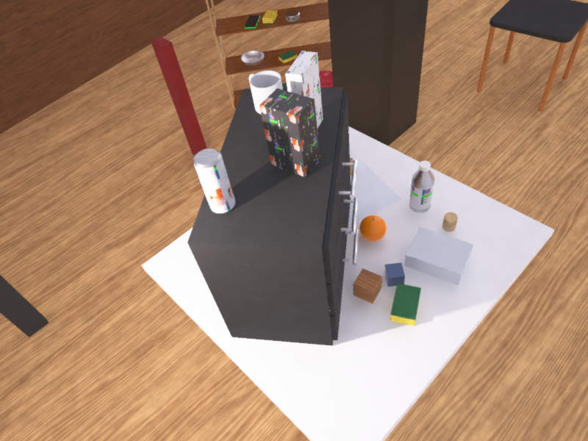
How much depth separates pixel (322, 109) from the cylinder at (450, 222)? -> 0.17 m.
Work out how far the box at (439, 255) is from the camera's viewpoint. -> 1.24 m.
How far does the camera sit from pixel (463, 214)? -> 1.38 m.
How far does pixel (292, 398) lie from the point of view of this shot? -> 1.09 m.
What is the distance between the camera and the bottle at (422, 188)? -> 1.33 m.
Taking depth into account, what's the distance between pixel (292, 398) and the sponge at (405, 304)? -> 0.36 m.
How far off is the bottle at (422, 188) from the cylinder at (450, 222)? -> 0.12 m.
